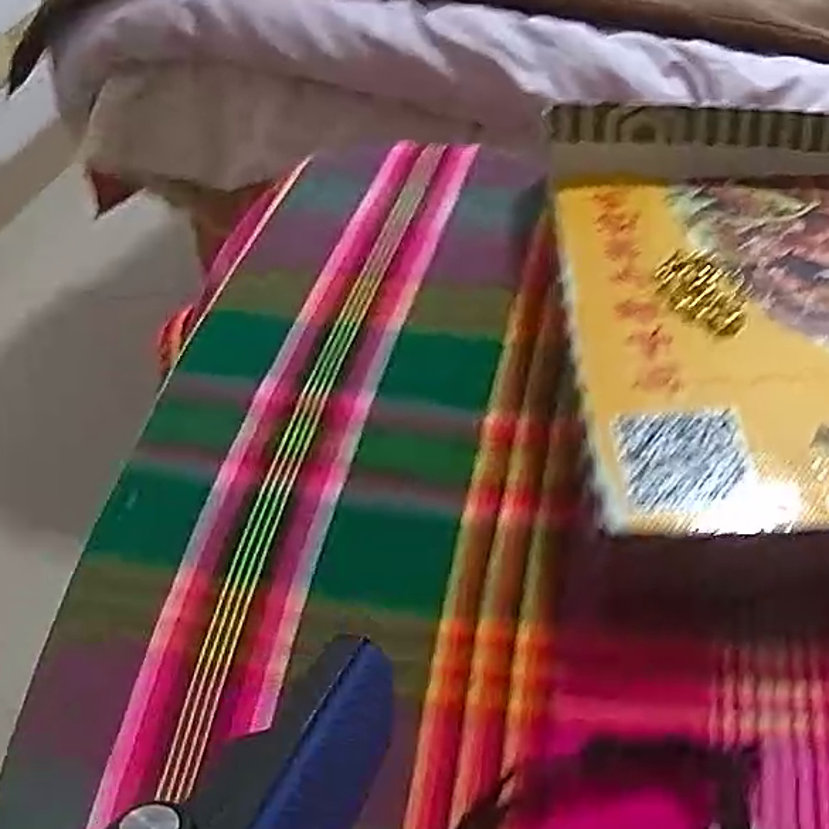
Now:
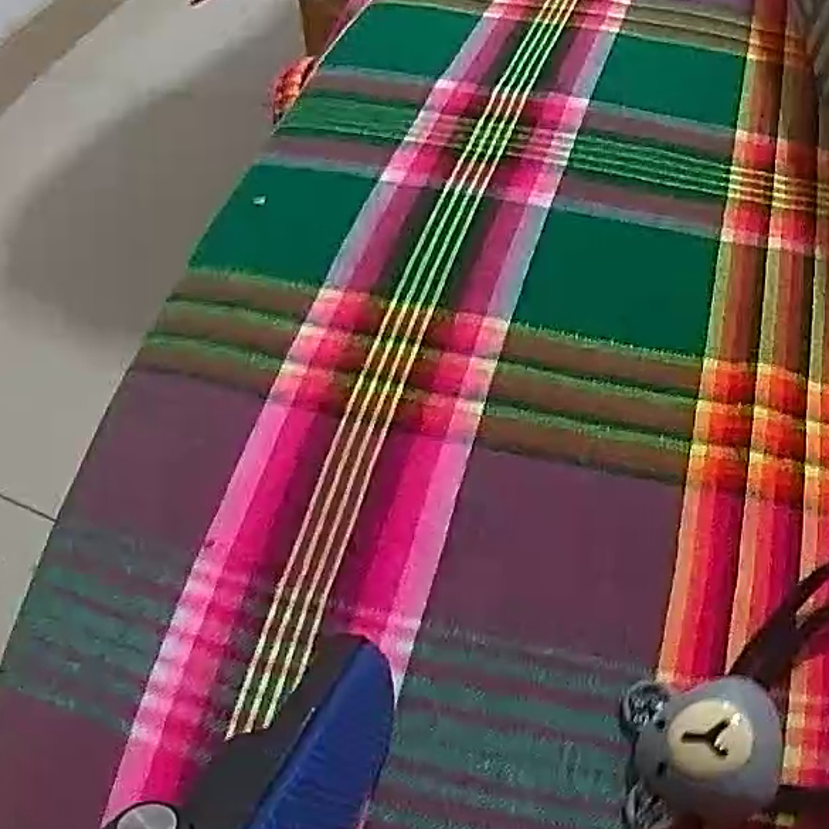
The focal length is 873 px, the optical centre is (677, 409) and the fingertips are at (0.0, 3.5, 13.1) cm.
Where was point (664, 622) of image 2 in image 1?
[405, 811]
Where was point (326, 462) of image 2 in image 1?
[182, 712]
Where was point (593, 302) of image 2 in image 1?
[365, 576]
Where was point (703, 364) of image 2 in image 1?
[441, 619]
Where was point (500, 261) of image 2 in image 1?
[301, 546]
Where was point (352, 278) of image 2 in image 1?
[196, 568]
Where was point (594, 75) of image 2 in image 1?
[381, 369]
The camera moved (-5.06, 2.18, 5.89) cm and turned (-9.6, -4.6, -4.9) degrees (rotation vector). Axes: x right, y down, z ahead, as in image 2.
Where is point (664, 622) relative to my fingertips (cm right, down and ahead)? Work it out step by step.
In image 1: (405, 811)
Lens distortion: too large to triangulate
Depth by eye ≈ 13.3 cm
Right of the camera = (x - centre x) * depth / focal length = (664 - 677) * 13.3 / 873 = -0.2 cm
Down from the camera = (y - centre y) * depth / focal length = (622 - 409) * 13.3 / 873 = 3.2 cm
From the fingertips = (right, down, depth) - fingertips = (-0.2, 3.2, 13.3) - (0.0, 3.5, 13.1) = (-0.2, -0.3, 0.2) cm
Would the fingertips close on that exact spot? yes
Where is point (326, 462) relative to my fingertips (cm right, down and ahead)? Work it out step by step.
In image 1: (182, 712)
Lens distortion: too large to triangulate
Depth by eye ≈ 14.0 cm
Right of the camera ≈ -6.0 cm
Down from the camera ≈ 0.9 cm
From the fingertips = (right, down, depth) - fingertips = (-6.0, 0.9, 14.0) - (0.0, 3.5, 13.1) = (-6.0, -2.6, 0.9) cm
Would the fingertips close on that exact spot? no
